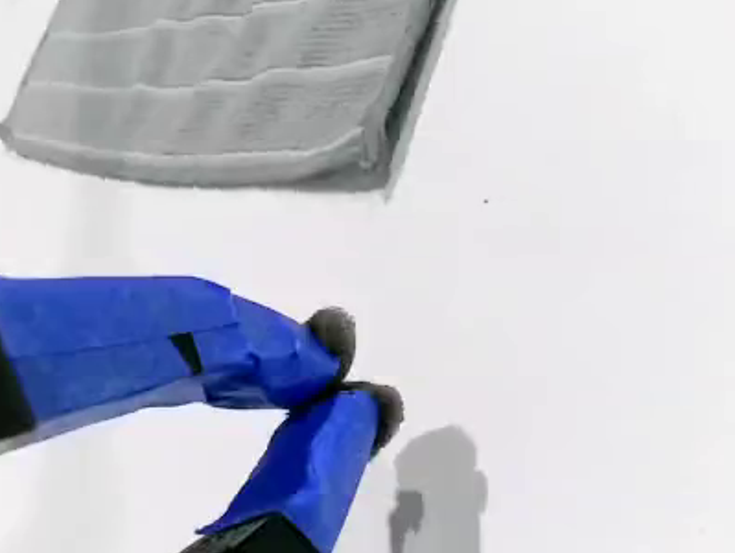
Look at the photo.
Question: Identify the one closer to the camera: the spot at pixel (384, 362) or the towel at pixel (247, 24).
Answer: the spot at pixel (384, 362)

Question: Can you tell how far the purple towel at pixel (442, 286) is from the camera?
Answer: no purple towel in this image

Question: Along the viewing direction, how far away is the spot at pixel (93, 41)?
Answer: roughly 38.5 cm

